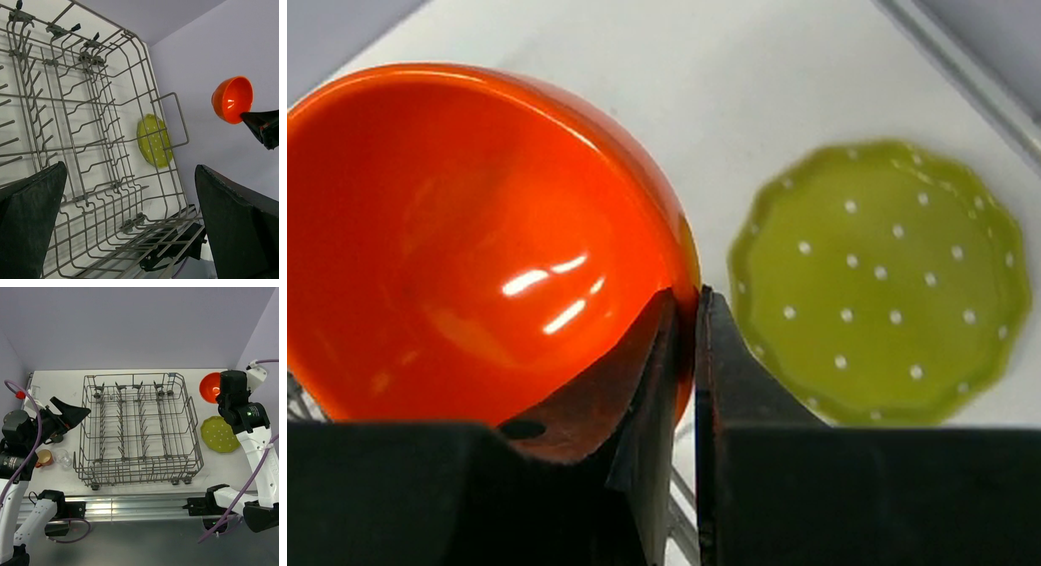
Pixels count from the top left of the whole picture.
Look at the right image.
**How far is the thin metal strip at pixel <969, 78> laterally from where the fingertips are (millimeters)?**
right 194

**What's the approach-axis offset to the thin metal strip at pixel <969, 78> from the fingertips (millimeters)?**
319

